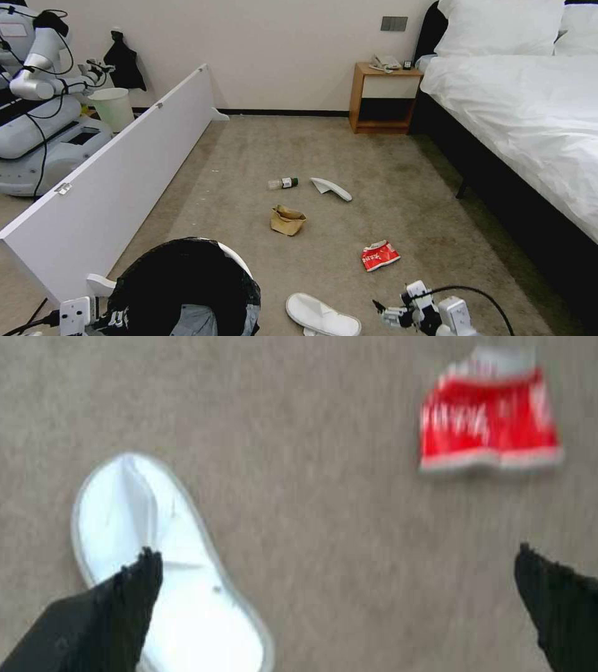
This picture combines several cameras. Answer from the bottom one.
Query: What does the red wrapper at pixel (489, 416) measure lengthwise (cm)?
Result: 14 centimetres
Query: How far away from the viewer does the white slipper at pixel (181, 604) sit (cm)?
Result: 35 centimetres
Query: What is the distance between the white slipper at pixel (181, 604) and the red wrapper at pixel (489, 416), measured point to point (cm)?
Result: 35 centimetres
